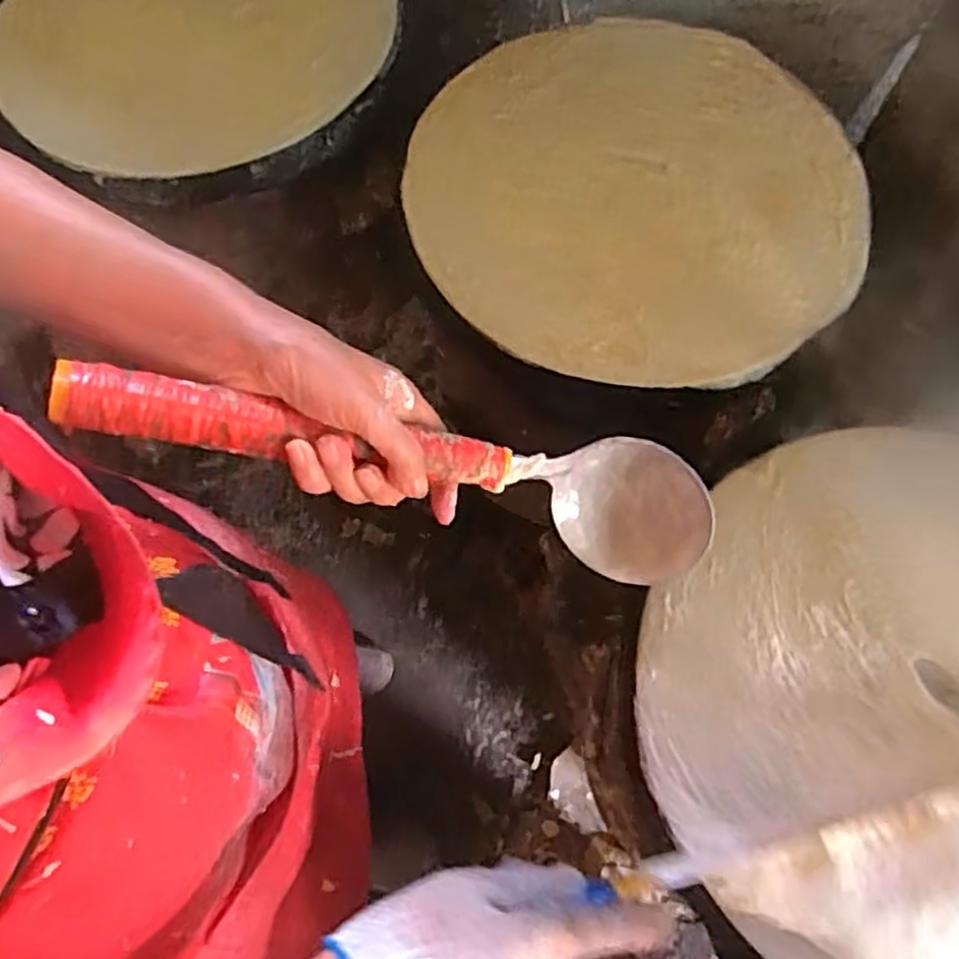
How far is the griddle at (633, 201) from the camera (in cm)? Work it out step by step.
Edge pixels: (402, 201), (870, 201)
Real size: about 40.5 cm
Size in pixels = 870 - 402 = 468 px
Focal length: about 770 px
Distance from the camera = focal length * real size / size in pixels = 770 * 40.5 / 468 = 66.6 cm
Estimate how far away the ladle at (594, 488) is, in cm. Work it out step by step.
Edge pixels: (54, 367), (712, 531)
Real size: about 36.3 cm
Size in pixels = sqrt((712 - 54)^2 + (531 - 367)^2) = 678 px
Distance from the camera = focal length * real size / size in pixels = 770 * 36.3 / 678 = 41.2 cm
